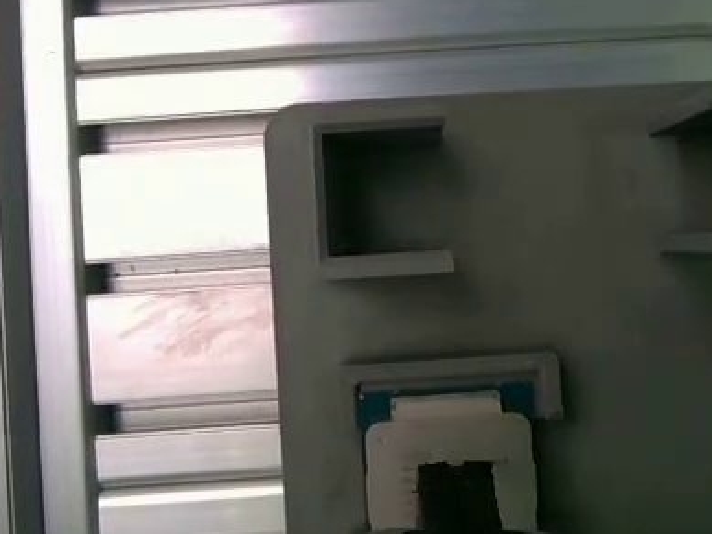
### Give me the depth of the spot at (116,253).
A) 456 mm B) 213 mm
B) 213 mm

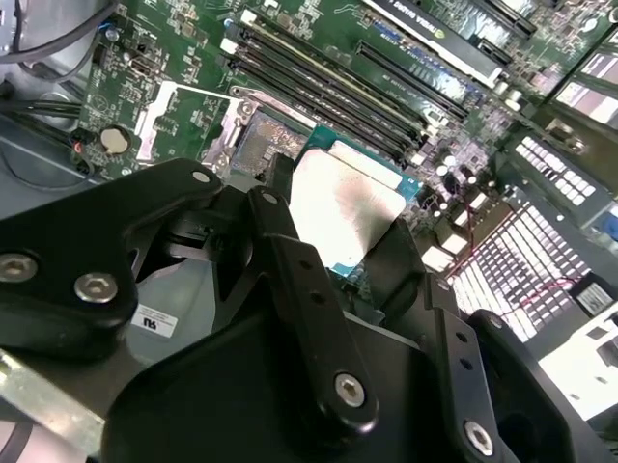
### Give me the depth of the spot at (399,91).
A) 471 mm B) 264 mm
B) 264 mm

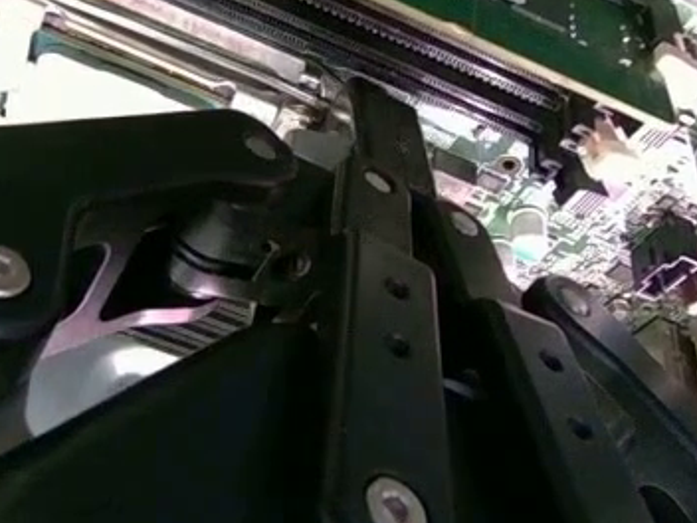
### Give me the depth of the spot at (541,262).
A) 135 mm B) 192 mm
B) 192 mm

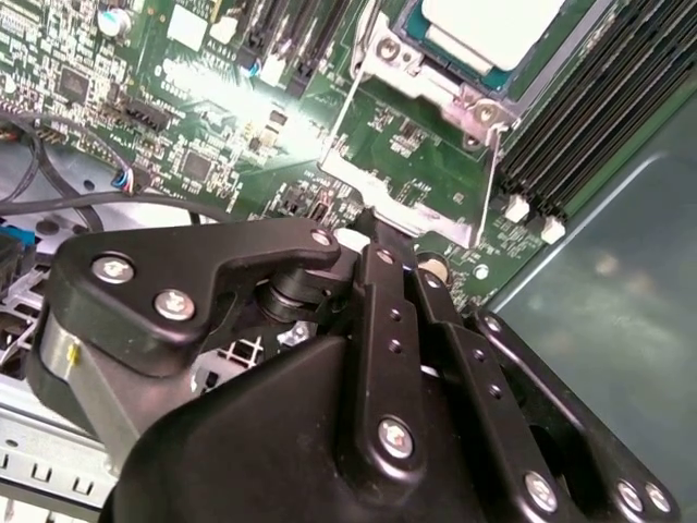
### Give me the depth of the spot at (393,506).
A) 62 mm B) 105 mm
A) 62 mm

